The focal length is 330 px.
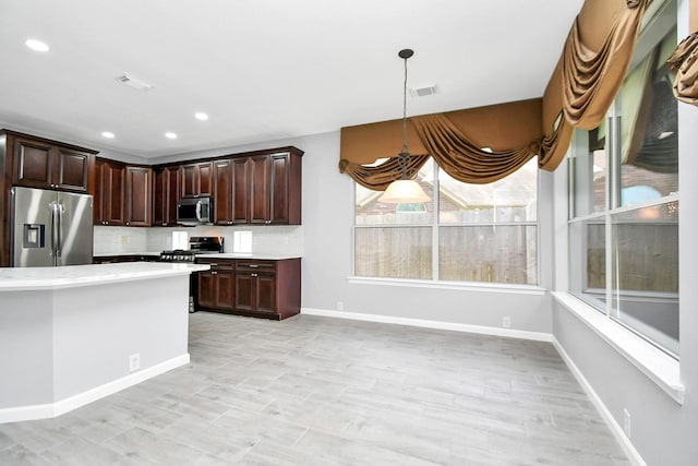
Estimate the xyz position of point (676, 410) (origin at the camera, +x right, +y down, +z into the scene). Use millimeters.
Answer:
(1395, 757, 1413)

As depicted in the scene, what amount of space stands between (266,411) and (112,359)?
133 cm

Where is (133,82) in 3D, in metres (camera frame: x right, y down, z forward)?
(-2.23, -1.56, 3.43)

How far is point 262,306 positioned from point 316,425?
2.87 m

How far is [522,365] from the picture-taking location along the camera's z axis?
124 inches

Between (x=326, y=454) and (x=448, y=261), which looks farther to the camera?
(x=448, y=261)

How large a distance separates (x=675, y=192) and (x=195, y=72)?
379cm

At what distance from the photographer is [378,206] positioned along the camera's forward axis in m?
4.86

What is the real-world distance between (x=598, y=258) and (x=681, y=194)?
62.0 inches

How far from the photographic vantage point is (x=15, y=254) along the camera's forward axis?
4.19 metres

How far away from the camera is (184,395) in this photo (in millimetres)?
2561

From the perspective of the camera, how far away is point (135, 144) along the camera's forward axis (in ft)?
19.1

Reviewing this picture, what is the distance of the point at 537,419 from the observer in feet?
7.32

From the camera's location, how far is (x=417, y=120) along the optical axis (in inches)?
174

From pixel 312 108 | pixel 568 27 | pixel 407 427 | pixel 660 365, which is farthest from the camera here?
pixel 312 108

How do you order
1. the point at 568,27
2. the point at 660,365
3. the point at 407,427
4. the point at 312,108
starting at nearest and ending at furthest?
the point at 660,365
the point at 407,427
the point at 568,27
the point at 312,108

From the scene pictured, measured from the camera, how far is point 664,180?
68.9 inches

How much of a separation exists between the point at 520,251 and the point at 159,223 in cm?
603

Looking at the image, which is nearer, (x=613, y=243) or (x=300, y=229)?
(x=613, y=243)

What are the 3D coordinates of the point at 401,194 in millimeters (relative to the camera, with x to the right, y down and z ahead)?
(447, -322, 2805)

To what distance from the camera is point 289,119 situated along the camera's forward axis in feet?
15.0

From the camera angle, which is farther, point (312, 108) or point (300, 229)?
point (300, 229)

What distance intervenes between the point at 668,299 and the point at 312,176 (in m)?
4.31
